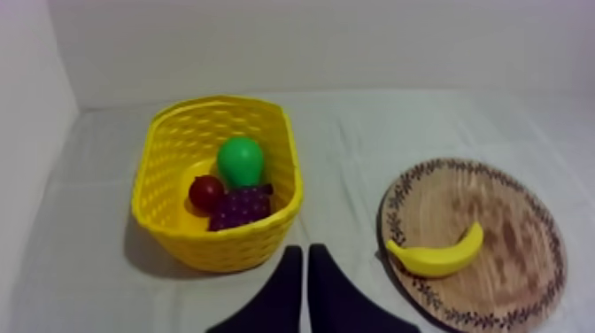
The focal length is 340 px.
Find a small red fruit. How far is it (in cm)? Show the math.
Position in the image: (207, 189)
Edge pixels: (198, 208), (214, 177)
Size in pixels = √((214 − 198)² + (208 − 177)²) = 35 px
Actual size ≈ 4.5 cm
Depth = focal length × actual size / size in pixels = 340 × 4.5 / 35 = 43.7 cm
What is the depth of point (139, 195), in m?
0.338
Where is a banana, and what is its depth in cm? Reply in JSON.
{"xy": [430, 263], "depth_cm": 36.9}
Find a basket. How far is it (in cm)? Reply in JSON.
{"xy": [193, 126], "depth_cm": 47.6}
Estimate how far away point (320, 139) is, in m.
0.572
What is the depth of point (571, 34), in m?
0.644
